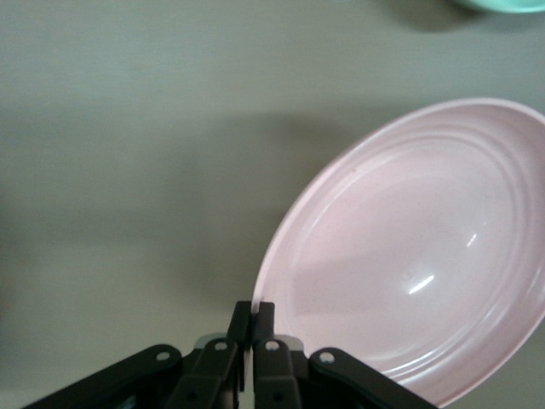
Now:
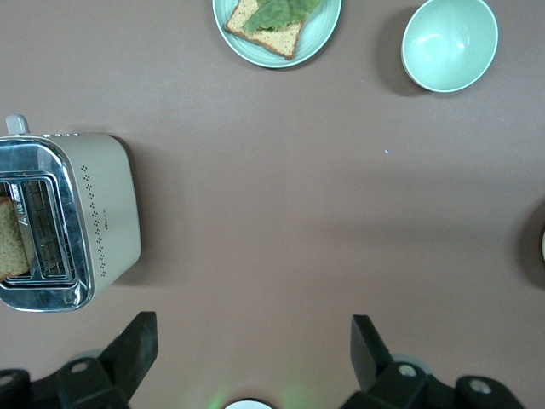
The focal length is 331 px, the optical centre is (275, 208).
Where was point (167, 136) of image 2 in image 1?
out of view
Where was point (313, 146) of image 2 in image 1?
[258, 143]
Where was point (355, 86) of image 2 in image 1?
[335, 13]
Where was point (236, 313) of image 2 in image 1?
out of view
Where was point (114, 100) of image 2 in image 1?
out of view
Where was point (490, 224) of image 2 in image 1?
out of view
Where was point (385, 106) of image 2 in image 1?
[396, 55]
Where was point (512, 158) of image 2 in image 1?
out of view
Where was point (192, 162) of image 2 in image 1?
[24, 186]
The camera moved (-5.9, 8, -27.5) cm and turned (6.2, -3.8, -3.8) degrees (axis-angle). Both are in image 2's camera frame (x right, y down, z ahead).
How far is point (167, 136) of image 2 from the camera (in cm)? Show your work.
Match in image 1: out of view, so can't triangulate
Depth ~ 57.9 cm
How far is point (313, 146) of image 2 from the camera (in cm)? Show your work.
Match in image 1: (258, 143)
Lens distortion: small
Corrected for the turn = (258, 143) rotated by (-6.2, 3.8, 3.8) degrees = (283, 179)
Shift in y = 179 - 146 = 33 px
Pixels from centre = 179 - 208 = -29 px
Depth = (focal length * move down - pixels from centre * move ahead) / shift = (331 * 8 - (-29) * (-27.5)) / 33 = (2648 - 797.5) / 33 = 1850.5 / 33 = 56.1 cm
